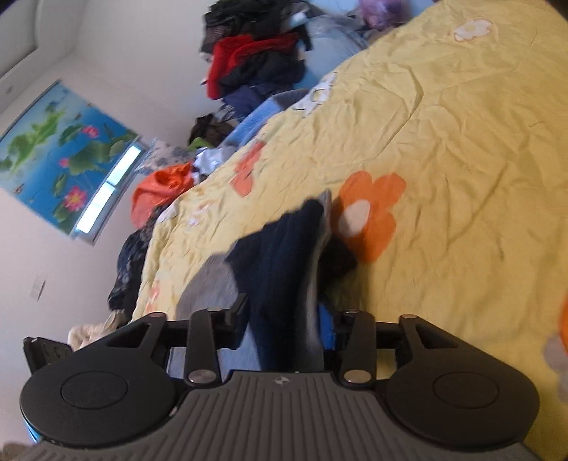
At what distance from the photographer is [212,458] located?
32 mm

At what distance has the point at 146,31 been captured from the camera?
168.3 cm

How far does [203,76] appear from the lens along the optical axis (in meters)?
2.12

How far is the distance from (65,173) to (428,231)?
8.579 feet

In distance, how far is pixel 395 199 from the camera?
0.18m

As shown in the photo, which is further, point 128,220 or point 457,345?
point 128,220

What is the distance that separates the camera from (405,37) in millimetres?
278

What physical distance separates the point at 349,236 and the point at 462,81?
0.18 metres

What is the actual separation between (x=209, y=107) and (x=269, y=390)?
2.86m

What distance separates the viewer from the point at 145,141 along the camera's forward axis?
232.2 centimetres

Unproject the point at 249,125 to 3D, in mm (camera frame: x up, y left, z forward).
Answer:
(347, 98, 762)

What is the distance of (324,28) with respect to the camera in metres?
1.19

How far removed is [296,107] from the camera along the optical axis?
0.45 m

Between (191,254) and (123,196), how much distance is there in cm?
206.4

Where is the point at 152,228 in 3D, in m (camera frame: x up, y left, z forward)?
(0.028, 0.445, 0.840)

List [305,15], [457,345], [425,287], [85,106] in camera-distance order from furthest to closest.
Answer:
1. [85,106]
2. [305,15]
3. [425,287]
4. [457,345]

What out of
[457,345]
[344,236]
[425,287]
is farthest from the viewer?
[344,236]

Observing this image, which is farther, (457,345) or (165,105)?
(165,105)

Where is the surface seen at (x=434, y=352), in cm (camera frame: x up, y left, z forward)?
(-3.3, -4.4, 6.1)

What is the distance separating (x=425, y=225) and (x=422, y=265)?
0.03 m

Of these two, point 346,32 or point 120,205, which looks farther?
point 120,205

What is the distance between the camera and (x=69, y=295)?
5.214 ft

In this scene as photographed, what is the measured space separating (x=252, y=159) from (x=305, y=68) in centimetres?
123.4
